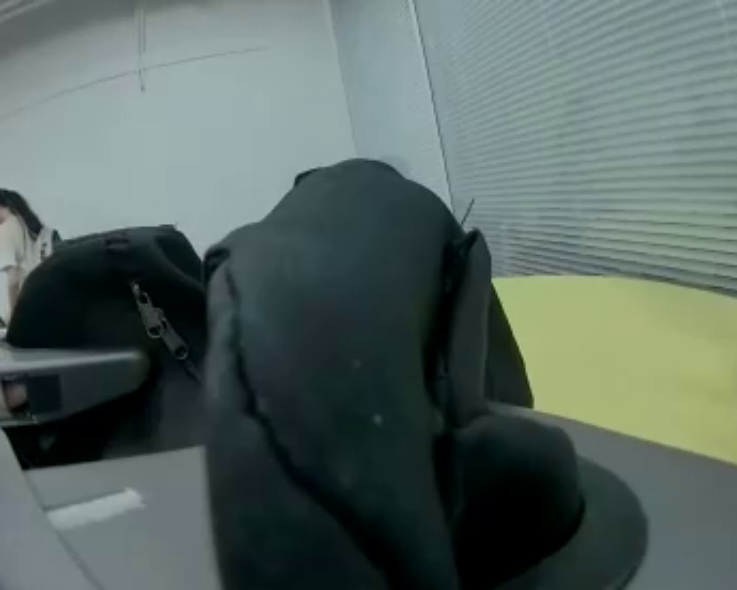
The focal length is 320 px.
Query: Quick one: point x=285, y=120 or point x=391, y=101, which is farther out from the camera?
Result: I'd go with point x=285, y=120.
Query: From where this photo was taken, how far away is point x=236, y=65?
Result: Approximately 1.89 m.
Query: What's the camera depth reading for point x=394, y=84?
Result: Roughly 1.24 m from the viewpoint.
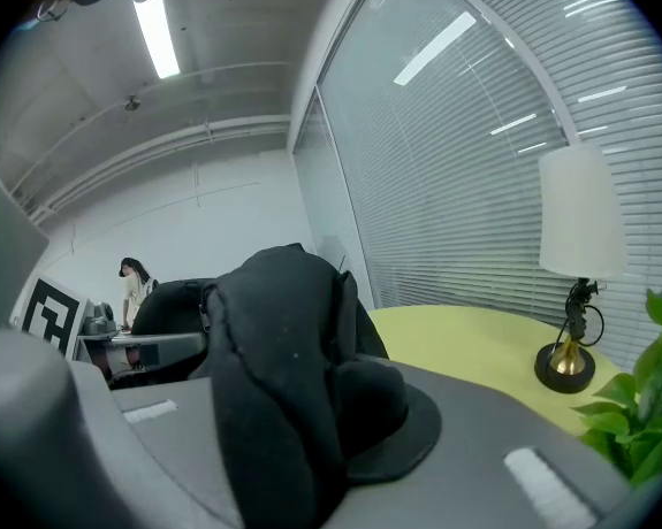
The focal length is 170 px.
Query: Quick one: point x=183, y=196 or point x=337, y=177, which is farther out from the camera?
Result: I'd go with point x=183, y=196.
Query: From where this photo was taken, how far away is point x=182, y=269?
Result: Approximately 1.86 m.
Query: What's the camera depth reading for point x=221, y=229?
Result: Roughly 2.03 m from the viewpoint.
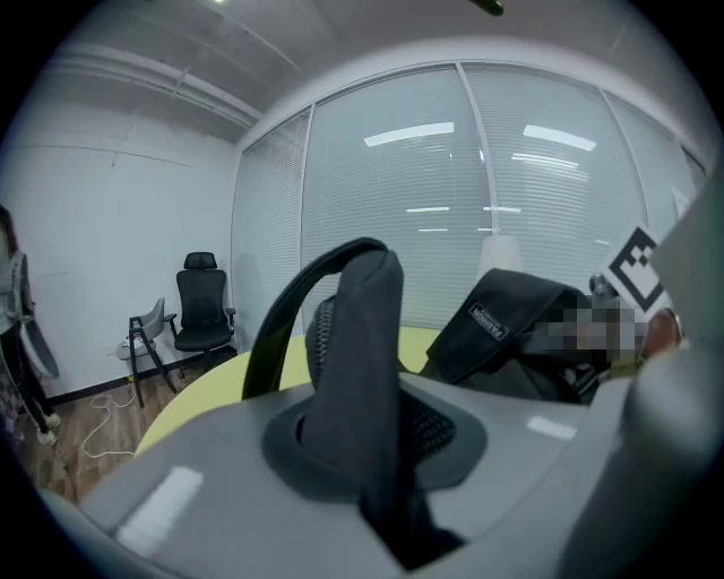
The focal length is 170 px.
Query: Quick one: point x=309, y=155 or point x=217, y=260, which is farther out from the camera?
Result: I'd go with point x=217, y=260.
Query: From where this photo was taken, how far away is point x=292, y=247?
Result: Approximately 1.10 m.
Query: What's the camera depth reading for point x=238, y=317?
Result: Roughly 1.56 m from the viewpoint.
